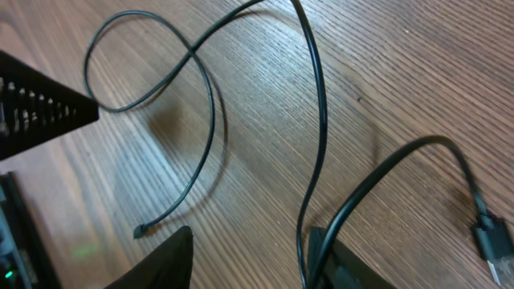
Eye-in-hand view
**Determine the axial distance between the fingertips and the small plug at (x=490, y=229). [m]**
Approx. 0.025 metres

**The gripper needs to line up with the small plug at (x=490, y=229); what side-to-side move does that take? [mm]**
Right: 114 millimetres

